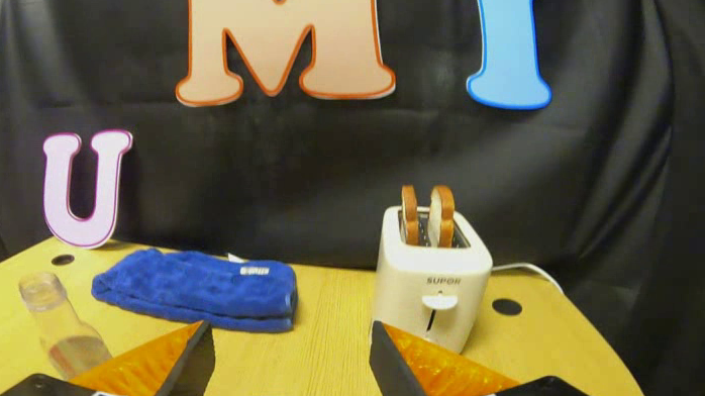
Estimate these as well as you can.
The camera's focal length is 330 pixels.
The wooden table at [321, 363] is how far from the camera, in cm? roughly 35.8 cm
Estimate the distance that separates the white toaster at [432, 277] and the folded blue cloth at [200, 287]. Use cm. roughly 35.2 cm
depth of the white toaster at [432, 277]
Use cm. roughly 31.7 cm
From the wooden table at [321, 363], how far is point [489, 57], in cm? roughly 59.1 cm
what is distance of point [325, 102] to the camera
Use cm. roughly 53.0 cm
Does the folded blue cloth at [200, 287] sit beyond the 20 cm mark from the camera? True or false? true
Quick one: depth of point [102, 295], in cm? roughly 38.5 cm
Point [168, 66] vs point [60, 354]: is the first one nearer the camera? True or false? false
